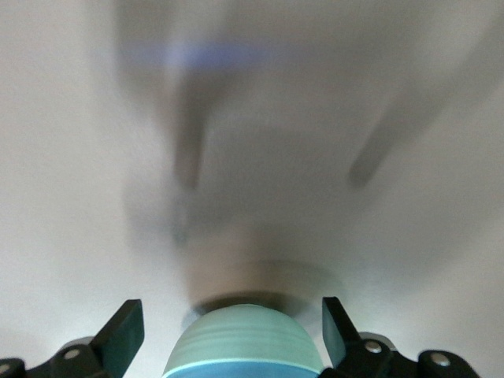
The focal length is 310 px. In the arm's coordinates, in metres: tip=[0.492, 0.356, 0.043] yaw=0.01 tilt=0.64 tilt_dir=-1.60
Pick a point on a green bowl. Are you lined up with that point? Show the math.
Green bowl: at (245, 335)
Spot straight below the gripper: (238, 232)
Offset right in the image ≈ 0.007 m
Offset up in the image ≈ -0.025 m
Image right, in the arm's axes = (cos(yaw), sin(yaw)) = (cos(0.01), sin(0.01)) = (1.000, 0.010)
Image up, in the arm's axes = (-sin(yaw), cos(yaw)) = (-0.010, 1.000)
Move = offset right × image right + offset up × image up = 0.007 × (1.000, 0.010) + (-0.025) × (-0.010, 1.000) = (0.007, -0.025) m
Target = tip + move = (0.492, 0.356) + (0.007, -0.025) = (0.499, 0.331) m
Length of the move = √(0.007² + (-0.025)²) = 0.026 m
Lined up (within 0.02 m)? 0.026 ≥ 0.02, so no
